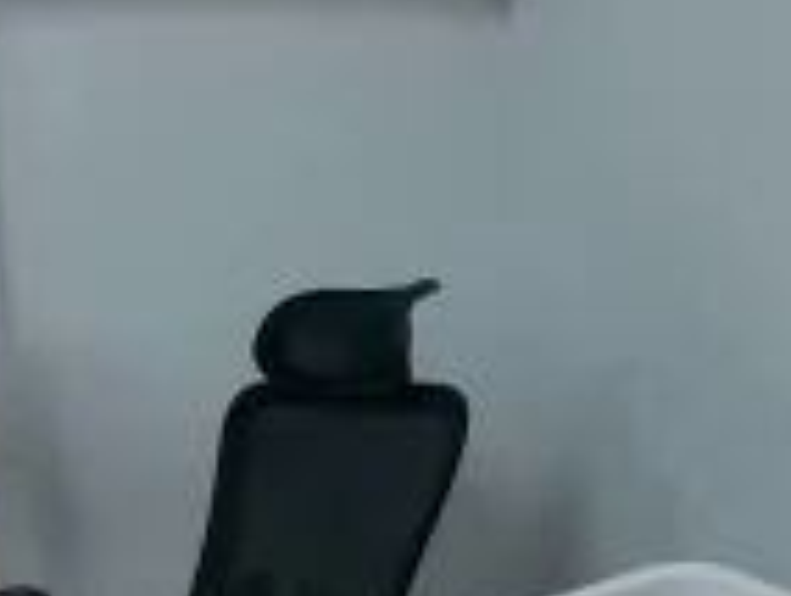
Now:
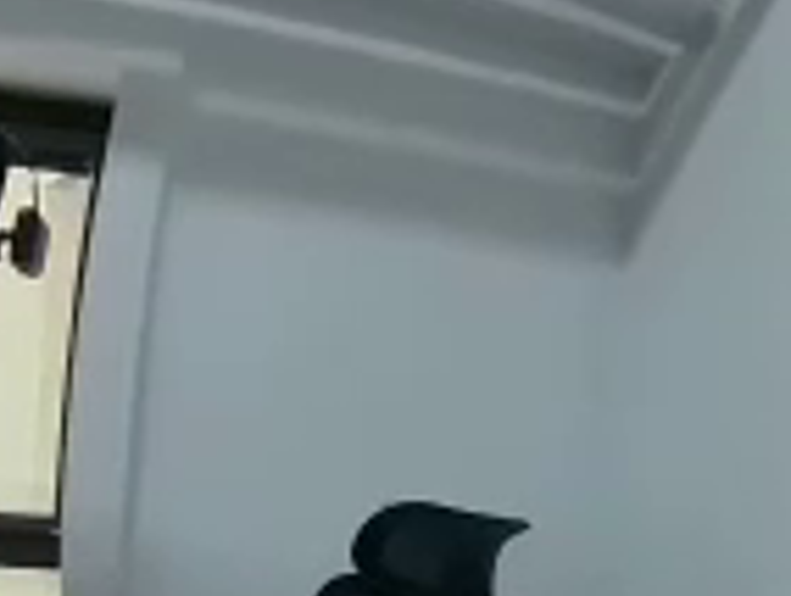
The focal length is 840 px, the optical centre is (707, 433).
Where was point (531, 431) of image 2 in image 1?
[427, 190]
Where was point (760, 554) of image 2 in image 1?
[693, 280]
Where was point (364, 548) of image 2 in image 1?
[268, 350]
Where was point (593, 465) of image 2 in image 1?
[495, 215]
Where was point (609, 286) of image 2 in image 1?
[489, 32]
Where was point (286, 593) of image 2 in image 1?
[194, 414]
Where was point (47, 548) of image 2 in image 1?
out of view
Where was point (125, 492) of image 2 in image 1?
out of view
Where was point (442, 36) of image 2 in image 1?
out of view
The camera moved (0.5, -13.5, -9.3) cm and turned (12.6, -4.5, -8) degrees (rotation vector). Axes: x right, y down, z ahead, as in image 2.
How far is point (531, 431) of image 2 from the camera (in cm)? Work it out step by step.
Match in image 1: (427, 190)
Lens distortion: too large to triangulate
Depth by eye: about 172.2 cm
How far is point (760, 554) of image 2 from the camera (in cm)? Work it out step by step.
Match in image 1: (693, 280)
Lens distortion: small
Corrected for the turn = (693, 280) rotated by (-12.6, 4.5, 8) degrees = (767, 470)
Shift in y = 470 - 554 = -84 px
Pixels from centre = 470 - 433 = 37 px
Depth = (focal length * move down - pixels from centre * move ahead) / shift = (840 * (-13.5) - 37 * (-9.3)) / (-84) = (-11340 - (-344.1)) / (-84) = -10995.9 / (-84) = 130.9 cm
